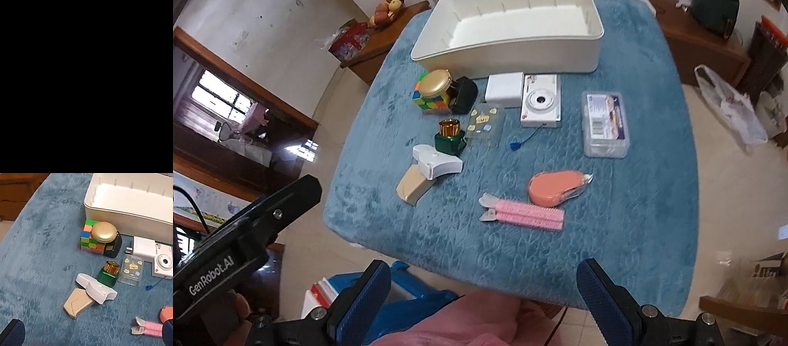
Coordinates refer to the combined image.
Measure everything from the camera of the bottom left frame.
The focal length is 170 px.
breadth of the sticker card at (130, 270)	1.7 in.
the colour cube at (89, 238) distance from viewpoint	13.7 in.
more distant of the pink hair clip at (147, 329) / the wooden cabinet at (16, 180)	The wooden cabinet.
